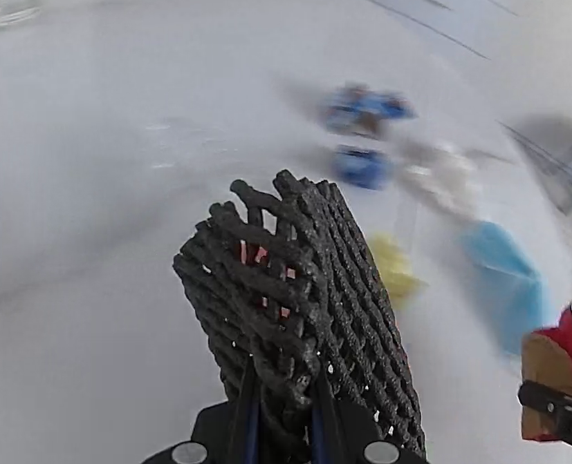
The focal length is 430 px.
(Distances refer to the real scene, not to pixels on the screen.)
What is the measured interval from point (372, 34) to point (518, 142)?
75.13 inches

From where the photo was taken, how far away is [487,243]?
15.26 inches

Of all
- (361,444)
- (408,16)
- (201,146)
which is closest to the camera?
(361,444)

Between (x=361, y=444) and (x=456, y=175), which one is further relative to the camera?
(x=456, y=175)

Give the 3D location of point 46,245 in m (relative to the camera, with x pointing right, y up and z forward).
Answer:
(-0.177, -0.006, 0.280)

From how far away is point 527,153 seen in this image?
2096mm

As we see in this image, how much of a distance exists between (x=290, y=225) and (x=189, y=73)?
377 mm

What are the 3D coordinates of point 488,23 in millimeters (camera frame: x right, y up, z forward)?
(977, 1040, 1734)

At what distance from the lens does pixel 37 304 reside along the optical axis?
0.25 metres

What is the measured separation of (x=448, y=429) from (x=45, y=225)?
345 mm

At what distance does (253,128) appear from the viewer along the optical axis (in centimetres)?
41.0

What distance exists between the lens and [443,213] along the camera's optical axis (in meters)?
0.42

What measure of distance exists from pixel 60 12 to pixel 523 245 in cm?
65.8

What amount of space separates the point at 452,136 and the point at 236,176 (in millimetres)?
306

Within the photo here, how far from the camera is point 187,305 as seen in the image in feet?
0.93

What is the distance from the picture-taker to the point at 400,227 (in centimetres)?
38.7

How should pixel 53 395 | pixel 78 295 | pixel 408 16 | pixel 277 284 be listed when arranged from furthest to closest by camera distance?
pixel 408 16 → pixel 78 295 → pixel 53 395 → pixel 277 284

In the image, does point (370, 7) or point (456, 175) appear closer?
point (456, 175)

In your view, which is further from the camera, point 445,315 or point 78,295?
point 445,315

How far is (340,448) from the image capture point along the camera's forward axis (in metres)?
0.08

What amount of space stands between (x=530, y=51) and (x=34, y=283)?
2254 mm

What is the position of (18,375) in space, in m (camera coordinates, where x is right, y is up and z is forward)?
(-0.172, -0.088, 0.222)

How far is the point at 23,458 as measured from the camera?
0.19m
